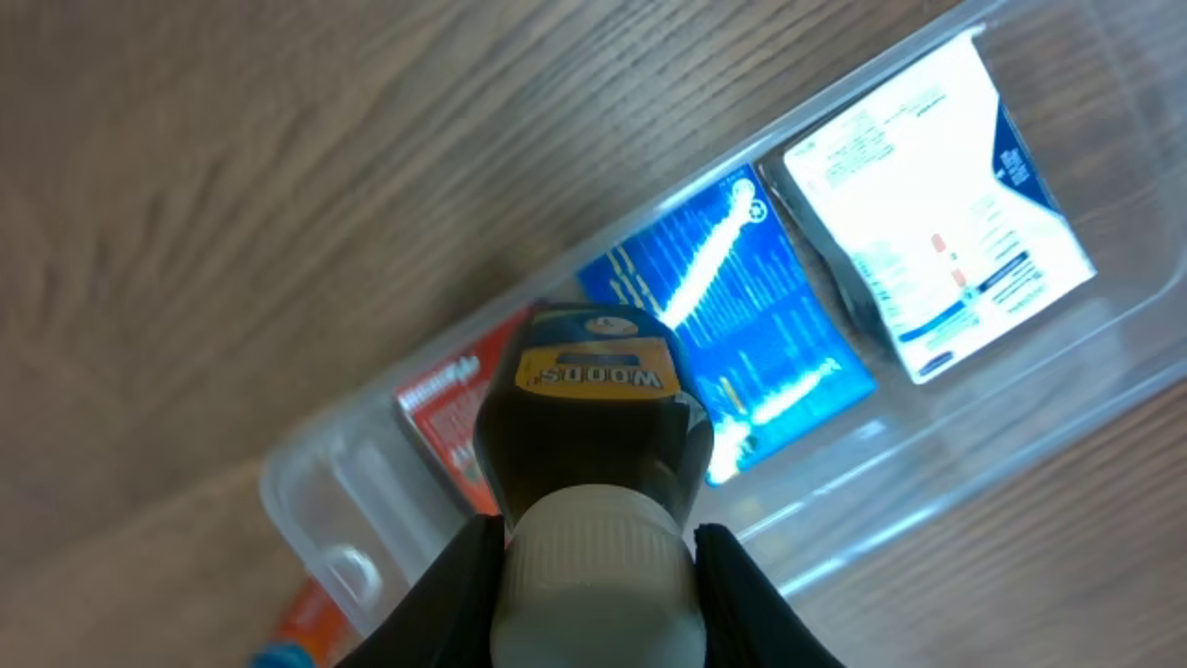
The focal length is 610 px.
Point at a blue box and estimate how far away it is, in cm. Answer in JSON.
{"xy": [753, 318], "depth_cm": 24.0}
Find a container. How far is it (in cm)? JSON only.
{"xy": [318, 501], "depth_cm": 30.1}
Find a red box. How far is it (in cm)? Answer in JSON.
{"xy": [442, 401], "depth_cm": 24.9}
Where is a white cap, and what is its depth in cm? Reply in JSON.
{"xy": [598, 579], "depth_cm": 7.7}
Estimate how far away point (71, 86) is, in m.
0.260
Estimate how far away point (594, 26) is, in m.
0.257
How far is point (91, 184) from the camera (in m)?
0.269
